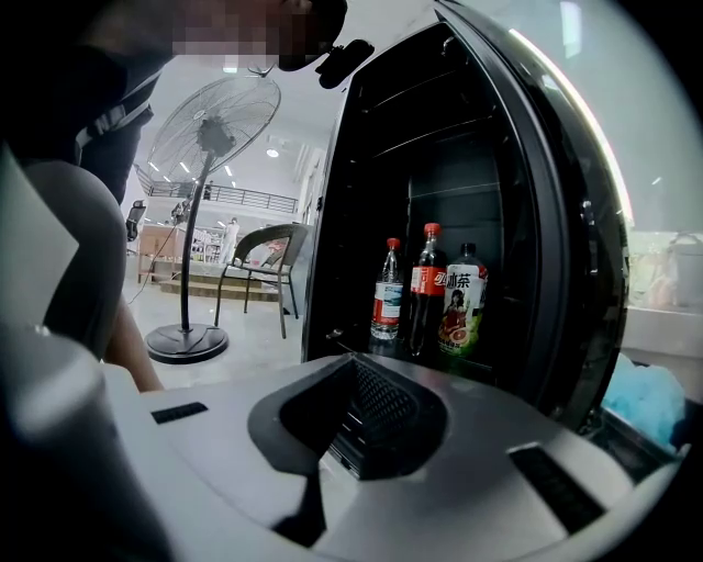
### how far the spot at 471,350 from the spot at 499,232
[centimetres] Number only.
28.8

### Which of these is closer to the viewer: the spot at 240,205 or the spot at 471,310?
spot at 471,310

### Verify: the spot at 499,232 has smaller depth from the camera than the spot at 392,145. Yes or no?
yes

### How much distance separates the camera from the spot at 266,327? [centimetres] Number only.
106.5

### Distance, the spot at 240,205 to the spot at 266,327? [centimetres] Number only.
791.9

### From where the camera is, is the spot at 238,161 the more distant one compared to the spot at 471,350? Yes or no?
yes

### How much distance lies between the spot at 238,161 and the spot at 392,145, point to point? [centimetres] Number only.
763.6

